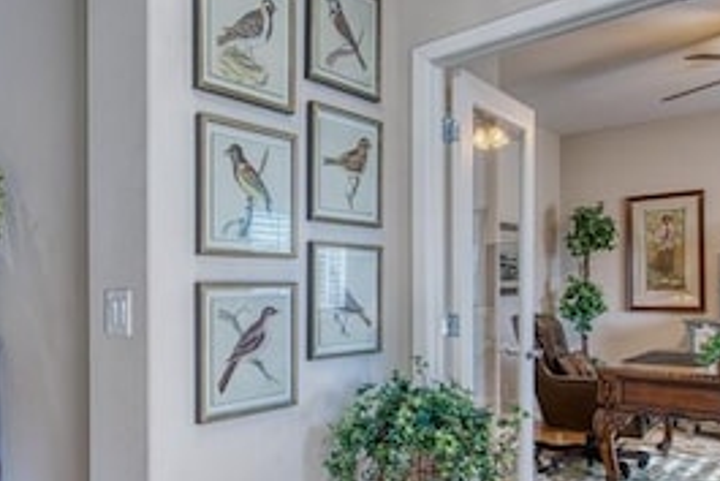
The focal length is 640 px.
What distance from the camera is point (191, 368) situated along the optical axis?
1.62 metres

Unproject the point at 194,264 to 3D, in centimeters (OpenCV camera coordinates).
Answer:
(-46, 7, 166)

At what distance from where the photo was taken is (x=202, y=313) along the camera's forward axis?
165 centimetres

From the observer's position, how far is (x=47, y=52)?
85.7 inches

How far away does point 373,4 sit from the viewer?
7.80 feet

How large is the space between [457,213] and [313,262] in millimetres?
709

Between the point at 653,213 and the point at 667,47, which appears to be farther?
the point at 653,213

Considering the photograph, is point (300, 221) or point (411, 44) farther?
point (411, 44)

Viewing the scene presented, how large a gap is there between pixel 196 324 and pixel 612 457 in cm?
291

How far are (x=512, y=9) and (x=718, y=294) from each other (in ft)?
15.2

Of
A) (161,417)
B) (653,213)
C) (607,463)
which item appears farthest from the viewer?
(653,213)

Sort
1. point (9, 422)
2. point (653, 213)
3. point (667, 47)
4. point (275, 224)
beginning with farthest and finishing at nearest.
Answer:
point (653, 213) → point (667, 47) → point (9, 422) → point (275, 224)

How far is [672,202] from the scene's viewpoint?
242 inches

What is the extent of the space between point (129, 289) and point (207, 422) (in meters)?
0.42

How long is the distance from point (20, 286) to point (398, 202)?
1469 mm

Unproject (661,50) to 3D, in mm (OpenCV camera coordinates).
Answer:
(1781, -1145, 4463)

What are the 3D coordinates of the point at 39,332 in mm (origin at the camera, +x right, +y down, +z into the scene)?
(-1187, 341, 2143)

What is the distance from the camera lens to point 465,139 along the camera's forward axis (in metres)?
2.57

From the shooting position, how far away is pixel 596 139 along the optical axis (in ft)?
21.5

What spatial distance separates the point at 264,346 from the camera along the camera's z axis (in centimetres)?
183

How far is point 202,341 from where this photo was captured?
165 centimetres

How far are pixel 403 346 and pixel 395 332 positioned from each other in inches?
2.7

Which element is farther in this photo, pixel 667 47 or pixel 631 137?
pixel 631 137
